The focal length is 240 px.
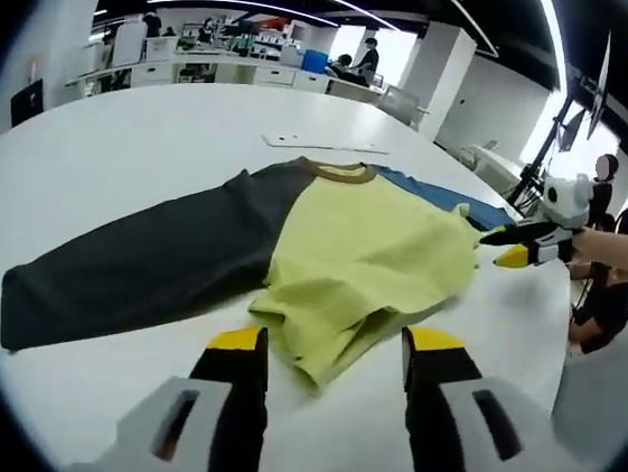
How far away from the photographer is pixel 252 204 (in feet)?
0.773

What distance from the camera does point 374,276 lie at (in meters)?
0.197

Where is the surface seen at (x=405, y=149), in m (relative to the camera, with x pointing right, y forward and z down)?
(0.247, 0.578, -0.235)

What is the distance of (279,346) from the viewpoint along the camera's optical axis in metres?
0.146

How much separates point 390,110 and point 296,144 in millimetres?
2662

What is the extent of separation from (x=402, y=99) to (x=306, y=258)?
9.779 feet

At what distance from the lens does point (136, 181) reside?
0.222 meters

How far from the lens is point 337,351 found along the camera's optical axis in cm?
14.3

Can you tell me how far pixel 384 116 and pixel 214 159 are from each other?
0.860 m

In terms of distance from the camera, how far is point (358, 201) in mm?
295

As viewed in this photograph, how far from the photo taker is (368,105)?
3.281ft

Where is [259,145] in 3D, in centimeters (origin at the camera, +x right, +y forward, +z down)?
(-9.1, 35.8, -14.6)

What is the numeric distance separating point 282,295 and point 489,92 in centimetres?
546.1

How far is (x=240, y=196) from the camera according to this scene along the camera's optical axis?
241 millimetres

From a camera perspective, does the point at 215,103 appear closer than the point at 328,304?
No

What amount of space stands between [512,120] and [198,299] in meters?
5.270

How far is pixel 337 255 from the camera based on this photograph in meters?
0.214

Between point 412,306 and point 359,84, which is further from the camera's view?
point 359,84

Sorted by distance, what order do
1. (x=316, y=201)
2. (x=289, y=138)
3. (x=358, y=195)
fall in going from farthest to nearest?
(x=289, y=138) → (x=358, y=195) → (x=316, y=201)

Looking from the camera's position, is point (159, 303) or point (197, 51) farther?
point (197, 51)

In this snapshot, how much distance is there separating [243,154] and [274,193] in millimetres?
115

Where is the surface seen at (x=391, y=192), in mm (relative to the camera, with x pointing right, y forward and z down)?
(117, 341, -66)

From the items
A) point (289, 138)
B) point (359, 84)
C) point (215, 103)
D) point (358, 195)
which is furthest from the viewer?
point (359, 84)
